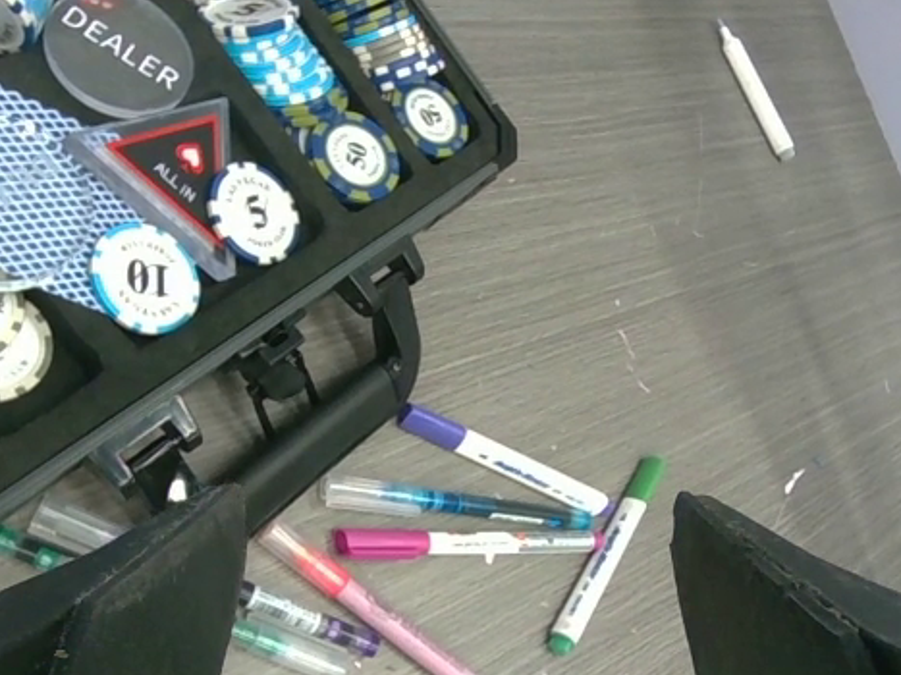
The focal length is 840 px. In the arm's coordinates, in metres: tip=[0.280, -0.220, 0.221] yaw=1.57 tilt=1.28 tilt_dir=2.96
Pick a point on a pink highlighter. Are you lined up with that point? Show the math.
Pink highlighter: pixel (286, 544)
Going straight down, the gripper lands at: (181, 619)
Offset right in the image ~ 0.035 m
Offset up in the image ~ 0.030 m
Image right, in the arm's axes = (cos(yaw), sin(yaw)) = (cos(1.57), sin(1.57)) = (0.001, 1.000)
Image up, in the arm's axes = (-sin(yaw), cos(yaw)) = (-1.000, 0.001)
Move = offset right * image right + offset up * image up = 0.035 * (0.001, 1.000) + 0.030 * (-1.000, 0.001) = (-0.030, 0.035) m
Target = tip + move = (0.280, -0.220) + (-0.030, 0.035) = (0.250, -0.185) m
Length of the move = sqrt((-0.030)**2 + 0.035**2) = 0.046 m
Lined up (within 0.02 m)? 0.046 >= 0.02, so no
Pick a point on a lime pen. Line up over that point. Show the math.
Lime pen: pixel (570, 625)
Going straight down, the gripper lands at: (181, 619)
Offset right in the image ~ 0.177 m
Offset up in the image ~ 0.006 m
Image right, in the arm's axes = (cos(yaw), sin(yaw)) = (cos(1.57), sin(1.57)) = (0.001, 1.000)
Image up, in the arm's axes = (-sin(yaw), cos(yaw)) = (-1.000, 0.001)
Move = offset right * image right + offset up * image up = 0.177 * (0.001, 1.000) + 0.006 * (-1.000, 0.001) = (-0.006, 0.177) m
Target = tip + move = (0.280, -0.220) + (-0.006, 0.177) = (0.274, -0.043) m
Length of the move = sqrt((-0.006)**2 + 0.177**2) = 0.177 m
Already lined up (within 0.02 m)? 0.177 >= 0.02, so no
